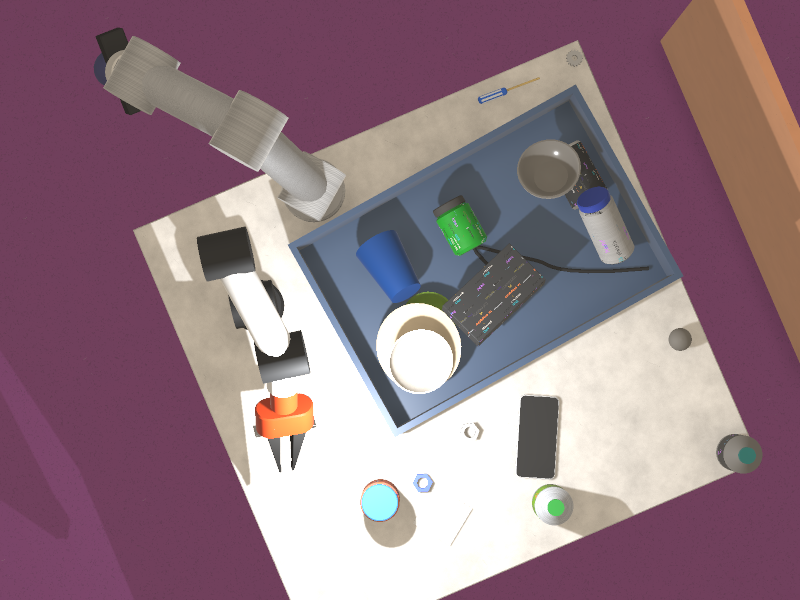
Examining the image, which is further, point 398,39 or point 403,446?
point 398,39

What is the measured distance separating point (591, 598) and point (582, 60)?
135.3 centimetres

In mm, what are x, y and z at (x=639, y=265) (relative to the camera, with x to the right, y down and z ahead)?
(447, -64, 4109)

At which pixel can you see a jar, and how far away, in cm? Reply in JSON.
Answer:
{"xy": [605, 225], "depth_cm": 399.6}

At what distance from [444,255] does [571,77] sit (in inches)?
16.16

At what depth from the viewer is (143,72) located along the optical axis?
3.53m

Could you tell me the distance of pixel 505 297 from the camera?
4005mm

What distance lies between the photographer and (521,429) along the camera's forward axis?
4094 millimetres

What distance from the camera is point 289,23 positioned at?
194.09 inches

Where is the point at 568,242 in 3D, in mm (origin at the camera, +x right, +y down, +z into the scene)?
(315, -107, 4110)

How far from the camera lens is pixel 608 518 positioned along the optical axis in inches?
161.31

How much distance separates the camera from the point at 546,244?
4.11 meters

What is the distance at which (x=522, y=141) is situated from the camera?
4.12 m

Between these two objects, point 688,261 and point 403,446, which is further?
point 688,261

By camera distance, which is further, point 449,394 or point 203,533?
point 203,533

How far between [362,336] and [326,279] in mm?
126

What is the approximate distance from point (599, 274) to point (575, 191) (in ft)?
0.56

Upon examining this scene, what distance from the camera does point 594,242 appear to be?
403.6 cm
